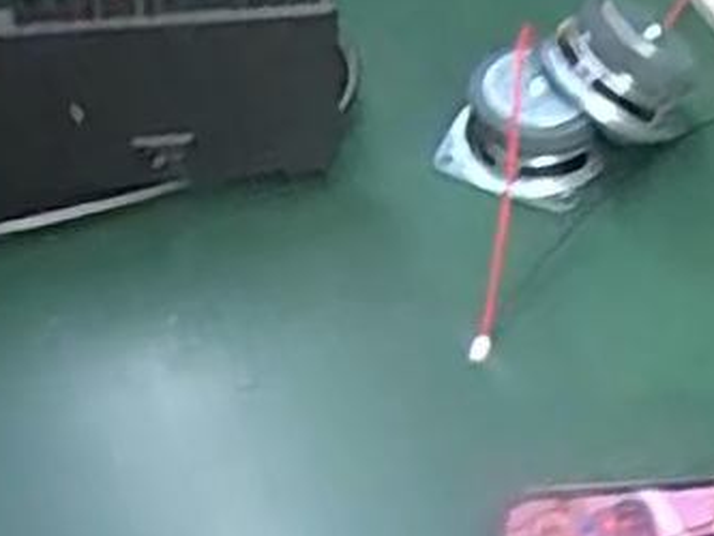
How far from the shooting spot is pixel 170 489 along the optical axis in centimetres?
38.3

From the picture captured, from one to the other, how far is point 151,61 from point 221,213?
6.2 cm

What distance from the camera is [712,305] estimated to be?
1.353 feet

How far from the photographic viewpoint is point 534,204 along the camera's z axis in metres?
0.439

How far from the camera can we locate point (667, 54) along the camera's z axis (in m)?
0.431

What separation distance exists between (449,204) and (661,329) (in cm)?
7.9

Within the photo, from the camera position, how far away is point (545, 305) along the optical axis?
413 millimetres

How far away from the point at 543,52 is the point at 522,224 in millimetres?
60

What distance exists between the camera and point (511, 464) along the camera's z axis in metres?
0.369

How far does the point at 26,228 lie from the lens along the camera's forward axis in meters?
0.435

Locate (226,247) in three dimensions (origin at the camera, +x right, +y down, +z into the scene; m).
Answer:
(-0.043, -0.007, 0.438)

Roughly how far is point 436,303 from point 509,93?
7.9 centimetres

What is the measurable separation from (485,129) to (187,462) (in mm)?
149

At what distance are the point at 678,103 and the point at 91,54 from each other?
0.191 meters

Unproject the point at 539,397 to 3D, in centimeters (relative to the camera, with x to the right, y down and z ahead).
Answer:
(5.3, 3.8, 38.8)

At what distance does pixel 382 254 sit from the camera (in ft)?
1.384

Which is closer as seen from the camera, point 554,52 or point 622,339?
point 622,339

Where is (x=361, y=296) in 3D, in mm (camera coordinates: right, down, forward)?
(1, 9, 414)

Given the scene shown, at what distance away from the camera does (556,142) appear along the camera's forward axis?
1.435ft
